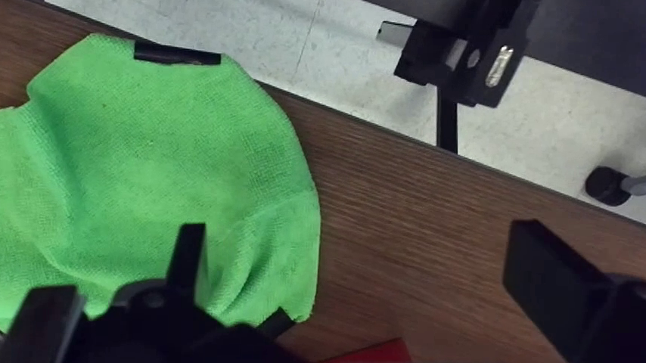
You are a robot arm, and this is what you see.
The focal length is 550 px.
Could you check if the spot at pixel (399, 345) is closer to the camera than 30 inches?
Yes

Please compute the straight-line distance between the spot at pixel (301, 141) and the spot at pixel (416, 47). Use inches.
3.4 inches

What's the camera's distance to the spot at pixel (331, 258) in inches?
14.7 inches

the depth at the spot at pixel (301, 141) in inches?
13.5 inches

Find the distance between the spot at pixel (585, 165) and the camera. Use inches.
42.6 inches

For this image, determine the depth of the spot at pixel (180, 64). Use inches.
12.0 inches

From this vantage point, how far off is the spot at pixel (101, 70) in inches?
12.1 inches

